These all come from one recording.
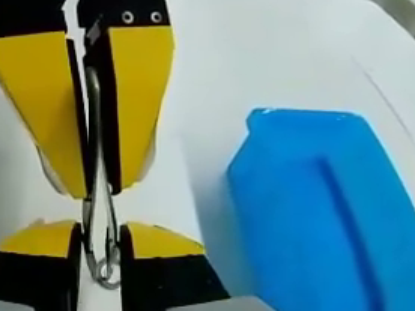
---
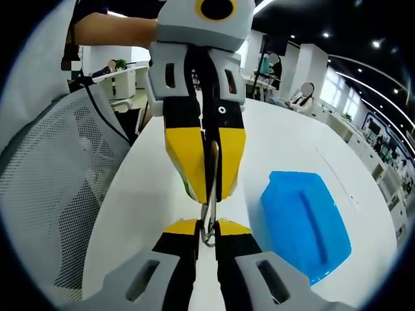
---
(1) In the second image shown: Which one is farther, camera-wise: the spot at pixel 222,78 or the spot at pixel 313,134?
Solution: The spot at pixel 313,134.
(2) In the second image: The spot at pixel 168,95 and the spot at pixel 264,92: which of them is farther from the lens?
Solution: The spot at pixel 264,92.
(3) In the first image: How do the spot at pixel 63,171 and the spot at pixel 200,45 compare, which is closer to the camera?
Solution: The spot at pixel 63,171.
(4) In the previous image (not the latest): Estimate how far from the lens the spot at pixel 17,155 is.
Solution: 16.8 cm.
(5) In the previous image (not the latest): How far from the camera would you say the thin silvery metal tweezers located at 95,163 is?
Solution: 8.5 cm.
